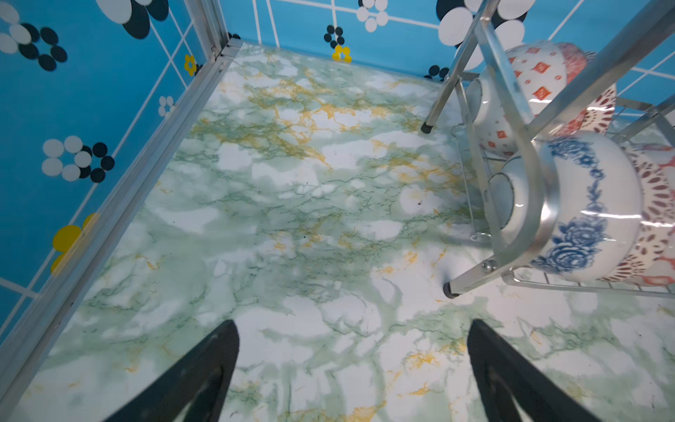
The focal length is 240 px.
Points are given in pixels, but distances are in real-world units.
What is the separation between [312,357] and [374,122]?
303mm

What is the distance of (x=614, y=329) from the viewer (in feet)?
0.863

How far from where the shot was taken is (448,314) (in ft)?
0.813

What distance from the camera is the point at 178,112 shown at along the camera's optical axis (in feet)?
1.231

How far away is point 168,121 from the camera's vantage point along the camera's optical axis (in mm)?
369

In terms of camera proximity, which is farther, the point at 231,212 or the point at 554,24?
the point at 554,24

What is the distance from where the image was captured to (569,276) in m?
0.187

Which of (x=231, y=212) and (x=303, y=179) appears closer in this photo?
(x=231, y=212)

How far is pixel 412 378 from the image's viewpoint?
0.709ft

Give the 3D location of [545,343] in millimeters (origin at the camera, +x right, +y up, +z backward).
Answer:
(205, -143, -246)

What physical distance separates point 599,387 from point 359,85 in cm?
46.3

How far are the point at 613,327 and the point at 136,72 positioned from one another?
64.7cm

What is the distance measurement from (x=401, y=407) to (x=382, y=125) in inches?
12.76

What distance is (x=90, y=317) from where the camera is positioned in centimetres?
21.0

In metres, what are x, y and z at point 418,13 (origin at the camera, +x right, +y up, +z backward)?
(0.117, 0.291, -0.397)

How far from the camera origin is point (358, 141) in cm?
35.1

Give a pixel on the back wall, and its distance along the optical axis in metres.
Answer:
[292,21], 0.429 metres

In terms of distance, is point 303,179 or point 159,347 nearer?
point 159,347
